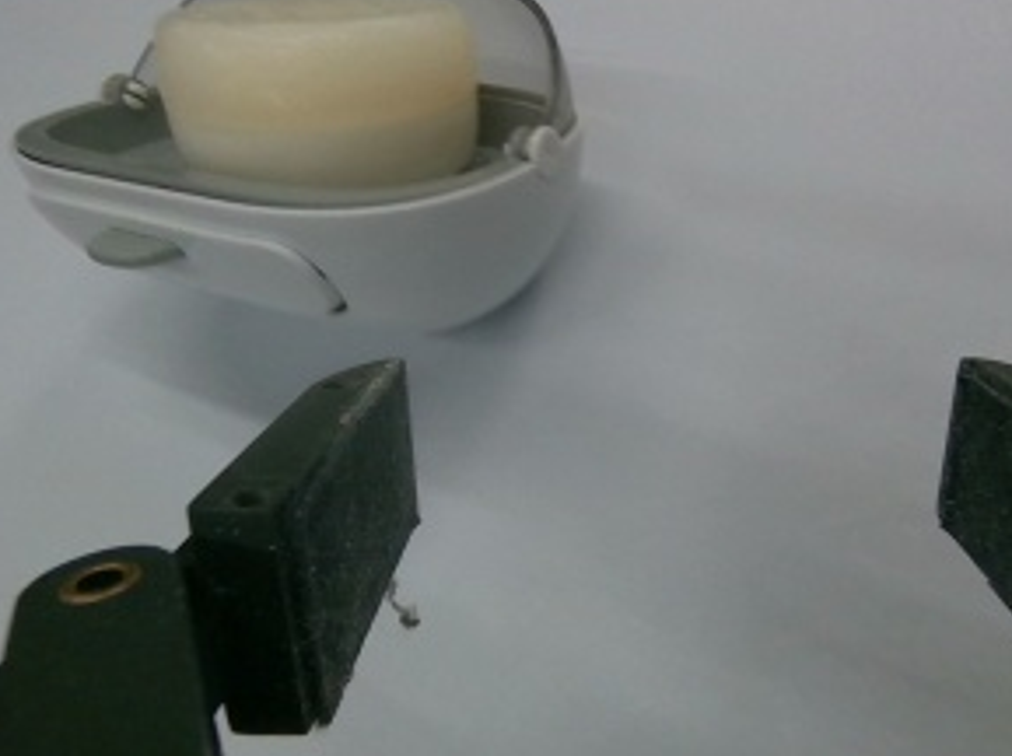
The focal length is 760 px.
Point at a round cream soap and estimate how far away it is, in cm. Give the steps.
Pixel: (316, 82)
Edges: (159, 91), (474, 91)
Apparent span = 474 − 159 = 315 px
Actual span ≈ 6.3 cm
Depth = focal length × actual span / apparent span = 760 × 6.3 / 315 = 15.2 cm
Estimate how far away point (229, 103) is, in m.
0.147
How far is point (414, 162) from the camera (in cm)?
16.1
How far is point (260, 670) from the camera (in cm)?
6.7
